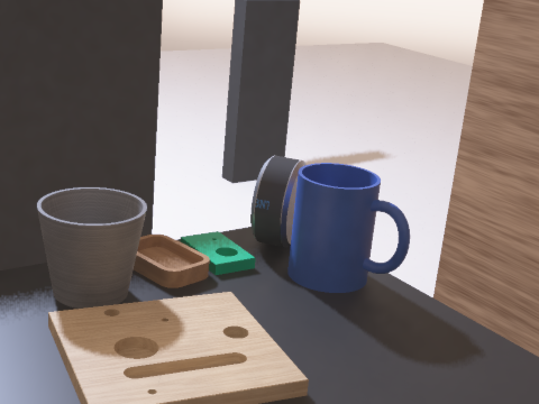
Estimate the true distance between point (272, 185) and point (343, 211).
9.3 centimetres.
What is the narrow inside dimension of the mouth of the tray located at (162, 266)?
4.1 centimetres.
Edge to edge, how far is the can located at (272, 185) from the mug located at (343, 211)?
1.2 centimetres.
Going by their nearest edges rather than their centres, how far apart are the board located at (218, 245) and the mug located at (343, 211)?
3.0 centimetres.
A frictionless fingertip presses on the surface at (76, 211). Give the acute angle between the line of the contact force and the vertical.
80 deg.
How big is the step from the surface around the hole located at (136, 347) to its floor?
0.9 centimetres.
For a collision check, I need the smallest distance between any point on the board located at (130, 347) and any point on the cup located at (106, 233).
1.7 centimetres.
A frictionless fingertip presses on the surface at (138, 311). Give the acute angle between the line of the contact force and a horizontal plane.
90 deg.
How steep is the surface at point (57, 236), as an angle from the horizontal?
80 deg.
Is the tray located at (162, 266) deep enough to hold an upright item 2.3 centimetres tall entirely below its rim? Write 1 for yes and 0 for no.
0
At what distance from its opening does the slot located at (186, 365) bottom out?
0.7 centimetres.
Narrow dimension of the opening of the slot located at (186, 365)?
1.5 centimetres.
